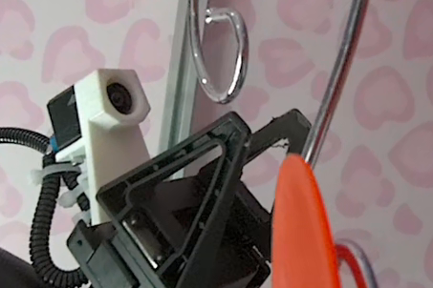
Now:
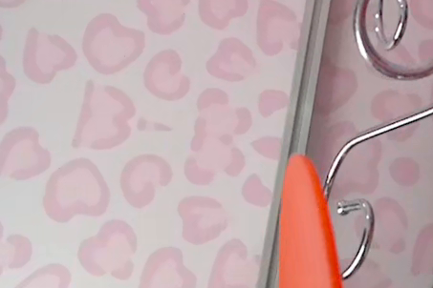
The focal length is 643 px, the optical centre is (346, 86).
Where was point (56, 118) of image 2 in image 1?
out of view
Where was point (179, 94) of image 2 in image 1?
out of view
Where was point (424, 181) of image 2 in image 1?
out of view
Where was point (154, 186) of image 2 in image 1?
out of view
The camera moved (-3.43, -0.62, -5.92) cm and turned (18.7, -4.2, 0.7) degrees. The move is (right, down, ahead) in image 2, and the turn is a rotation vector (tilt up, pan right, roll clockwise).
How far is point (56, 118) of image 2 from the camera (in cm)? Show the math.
Match in image 1: out of view, so can't triangulate
Depth ≈ 75.3 cm
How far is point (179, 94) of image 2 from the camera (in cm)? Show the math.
Match in image 1: out of view, so can't triangulate
Depth ≈ 77.3 cm
